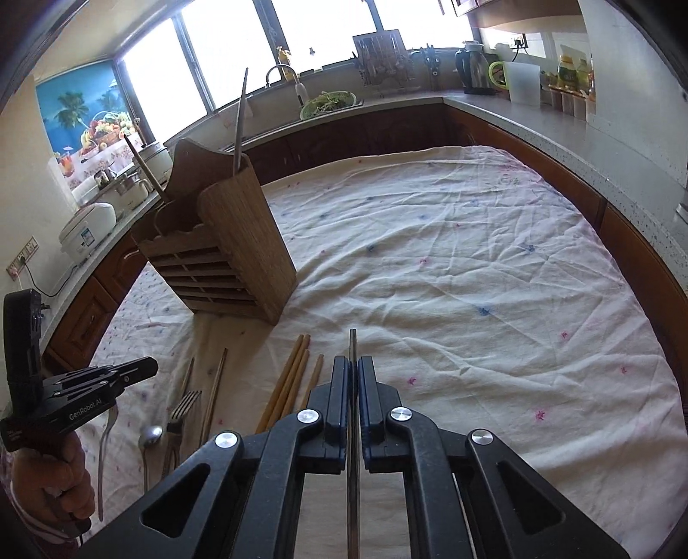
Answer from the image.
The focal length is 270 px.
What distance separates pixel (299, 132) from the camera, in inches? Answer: 39.4 in
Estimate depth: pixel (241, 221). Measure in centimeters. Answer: 19.2 cm
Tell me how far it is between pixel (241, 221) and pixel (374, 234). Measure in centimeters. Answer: 15.9 cm
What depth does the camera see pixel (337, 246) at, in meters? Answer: 0.302 m
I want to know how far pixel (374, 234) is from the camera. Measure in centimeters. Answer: 30.1 cm
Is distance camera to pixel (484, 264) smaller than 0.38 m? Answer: yes
